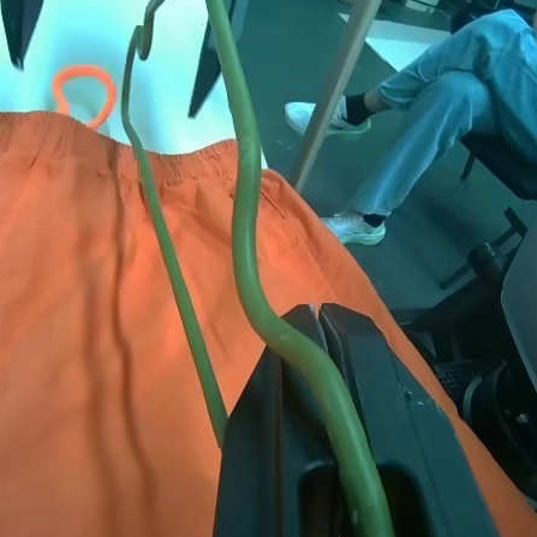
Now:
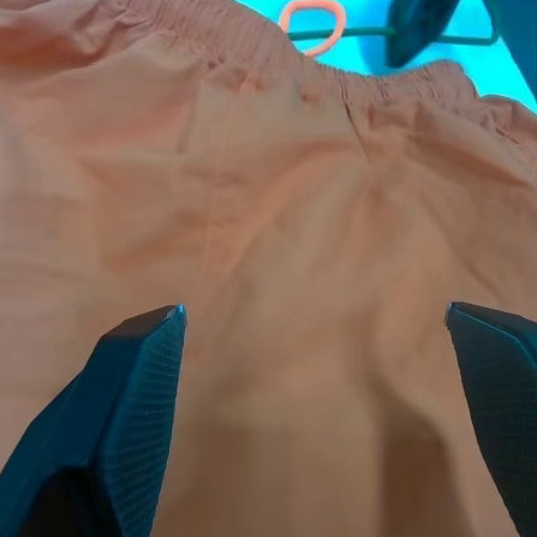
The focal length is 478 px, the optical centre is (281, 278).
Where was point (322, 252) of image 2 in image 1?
[58, 355]
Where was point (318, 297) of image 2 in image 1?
[51, 401]
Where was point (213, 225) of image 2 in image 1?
out of view
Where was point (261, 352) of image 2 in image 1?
out of view
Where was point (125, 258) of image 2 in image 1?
out of view
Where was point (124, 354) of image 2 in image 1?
on the gripper
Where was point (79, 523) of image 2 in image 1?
on the gripper
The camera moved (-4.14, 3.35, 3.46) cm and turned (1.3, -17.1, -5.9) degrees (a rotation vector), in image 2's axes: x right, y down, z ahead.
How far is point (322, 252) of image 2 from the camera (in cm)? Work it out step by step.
Same point in image 1: (58, 355)
Lens distortion: small
Without the rotation = (58, 355) rotated by (-1.3, 17.1, 5.9) degrees = (207, 345)
Shift in x = 207 - 322 = -115 px
Pixels from centre = 207 - 281 = -74 px
Depth = (focal length · move right - pixels from centre · move ahead) / shift = (478 · (-4.14) - (-74) · 3.46) / (-115) = (-1978.92 - (-256.04)) / (-115) = -1722.88 / (-115) = 15.0 cm
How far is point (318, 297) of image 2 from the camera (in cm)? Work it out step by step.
Same point in image 1: (51, 401)
Lens distortion: small
Without the rotation = (51, 401) rotated by (-1.3, 17.1, 5.9) degrees = (197, 385)
Shift in x = 197 - 318 = -121 px
Pixels from centre = 197 - 281 = -84 px
Depth = (focal length · move right - pixels from centre · move ahead) / shift = (478 · (-4.14) - (-84) · 3.46) / (-121) = (-1978.92 - (-290.64)) / (-121) = -1688.28 / (-121) = 14.0 cm
